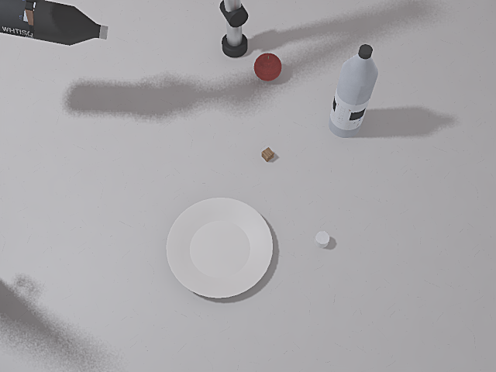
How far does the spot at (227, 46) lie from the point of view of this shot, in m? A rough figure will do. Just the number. 1.6
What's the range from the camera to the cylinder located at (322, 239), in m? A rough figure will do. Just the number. 1.4
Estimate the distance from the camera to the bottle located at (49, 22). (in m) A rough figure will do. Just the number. 1.2
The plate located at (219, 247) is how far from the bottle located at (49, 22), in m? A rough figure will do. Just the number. 0.6
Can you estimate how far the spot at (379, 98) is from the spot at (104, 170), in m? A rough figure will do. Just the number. 0.8
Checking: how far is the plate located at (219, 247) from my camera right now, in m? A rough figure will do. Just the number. 1.4
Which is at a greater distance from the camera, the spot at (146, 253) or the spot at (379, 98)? spot at (379, 98)
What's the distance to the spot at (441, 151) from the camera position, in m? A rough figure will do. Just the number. 1.5
